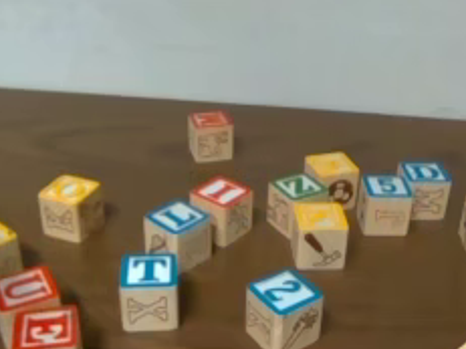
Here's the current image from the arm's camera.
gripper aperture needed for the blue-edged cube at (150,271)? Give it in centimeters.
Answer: Approx. 3.0 centimeters.
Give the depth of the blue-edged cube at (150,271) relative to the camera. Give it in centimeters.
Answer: Approx. 34.8 centimeters.
